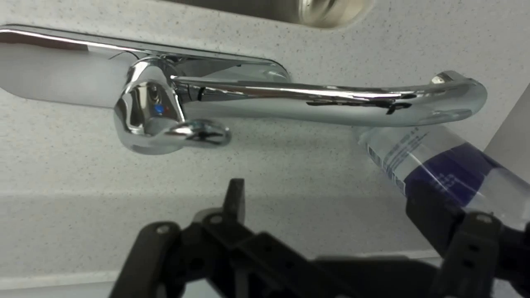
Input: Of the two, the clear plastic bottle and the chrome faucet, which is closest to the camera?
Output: chrome faucet
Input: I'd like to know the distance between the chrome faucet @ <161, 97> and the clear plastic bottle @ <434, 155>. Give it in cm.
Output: 24.0
